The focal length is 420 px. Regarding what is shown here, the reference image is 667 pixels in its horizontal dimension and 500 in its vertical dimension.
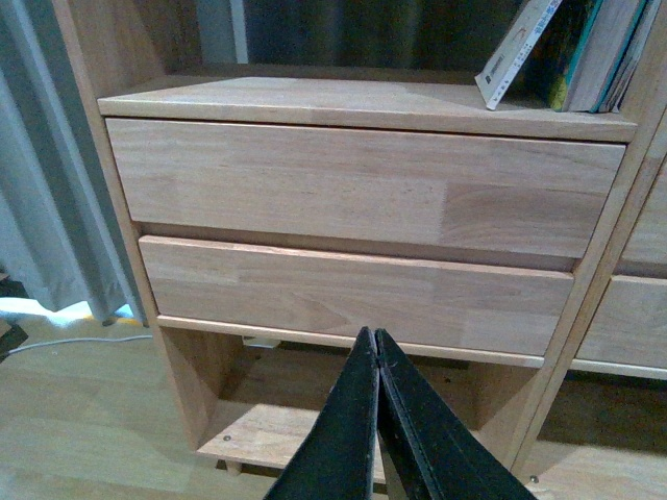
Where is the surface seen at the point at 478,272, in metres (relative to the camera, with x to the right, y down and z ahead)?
(0.172, 0.020, 0.489)

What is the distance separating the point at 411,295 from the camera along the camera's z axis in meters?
0.52

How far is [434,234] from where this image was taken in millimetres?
472

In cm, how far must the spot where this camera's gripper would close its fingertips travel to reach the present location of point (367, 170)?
35.9

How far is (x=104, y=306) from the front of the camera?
4.004 ft

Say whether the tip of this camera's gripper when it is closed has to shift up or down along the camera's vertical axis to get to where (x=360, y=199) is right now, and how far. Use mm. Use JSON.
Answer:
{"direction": "up", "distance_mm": 83}

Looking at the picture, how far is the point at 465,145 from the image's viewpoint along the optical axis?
0.41 m

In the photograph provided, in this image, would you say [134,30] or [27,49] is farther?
[27,49]

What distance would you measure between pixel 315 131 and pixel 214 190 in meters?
0.14

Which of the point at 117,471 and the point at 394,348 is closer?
the point at 394,348

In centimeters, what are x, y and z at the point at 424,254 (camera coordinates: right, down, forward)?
(11.0, -0.1, 49.9)

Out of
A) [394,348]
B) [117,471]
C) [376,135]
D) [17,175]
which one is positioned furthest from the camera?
[17,175]

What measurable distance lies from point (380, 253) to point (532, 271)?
0.586 feet

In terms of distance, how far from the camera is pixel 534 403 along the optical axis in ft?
1.98

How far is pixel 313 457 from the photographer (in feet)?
0.20

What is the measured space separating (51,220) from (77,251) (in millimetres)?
110

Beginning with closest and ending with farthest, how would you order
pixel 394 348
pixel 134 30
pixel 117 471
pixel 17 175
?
pixel 394 348 < pixel 134 30 < pixel 117 471 < pixel 17 175

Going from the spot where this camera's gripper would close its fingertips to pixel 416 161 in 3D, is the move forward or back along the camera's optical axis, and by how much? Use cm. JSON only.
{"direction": "forward", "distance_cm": 32.8}

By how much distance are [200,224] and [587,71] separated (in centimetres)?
44.7

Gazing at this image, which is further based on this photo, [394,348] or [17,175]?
[17,175]

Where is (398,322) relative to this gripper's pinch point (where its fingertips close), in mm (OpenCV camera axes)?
(77, 67, 444)

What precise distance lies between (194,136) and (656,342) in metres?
0.60

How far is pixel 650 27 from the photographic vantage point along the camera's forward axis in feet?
1.22

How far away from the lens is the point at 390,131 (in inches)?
16.48

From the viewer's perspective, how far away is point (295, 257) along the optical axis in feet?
1.69

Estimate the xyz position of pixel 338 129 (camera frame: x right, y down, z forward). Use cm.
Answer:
(0.5, -12.8, 42.4)

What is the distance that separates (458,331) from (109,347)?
3.325 feet
